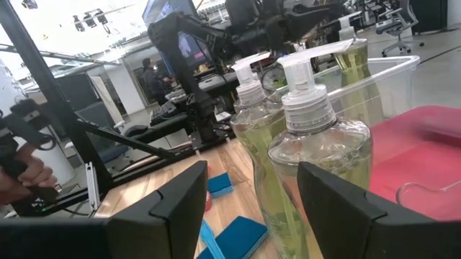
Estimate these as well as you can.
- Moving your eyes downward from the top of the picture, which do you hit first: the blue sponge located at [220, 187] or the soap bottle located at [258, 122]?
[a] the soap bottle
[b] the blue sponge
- a
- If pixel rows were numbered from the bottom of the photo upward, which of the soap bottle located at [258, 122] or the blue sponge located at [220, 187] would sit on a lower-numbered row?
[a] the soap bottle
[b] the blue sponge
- b
